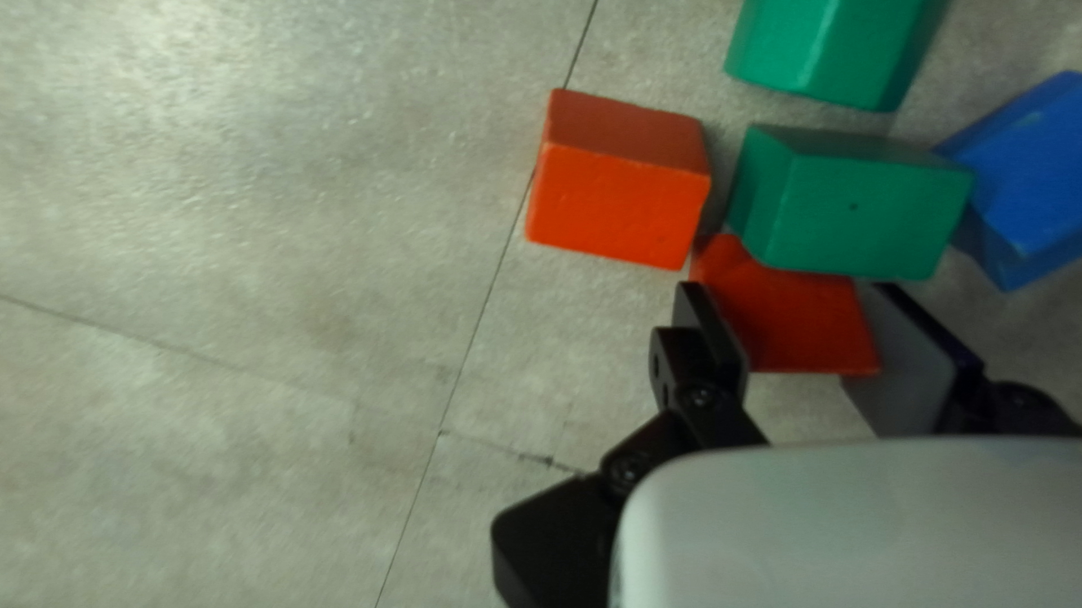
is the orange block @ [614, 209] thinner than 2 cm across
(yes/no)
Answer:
No
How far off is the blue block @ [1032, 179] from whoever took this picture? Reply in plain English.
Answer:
The distance between the lens and the blue block @ [1032, 179] is 13.4 cm.
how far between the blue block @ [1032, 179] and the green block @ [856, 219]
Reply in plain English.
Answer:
The distance from the blue block @ [1032, 179] to the green block @ [856, 219] is 4.0 cm.
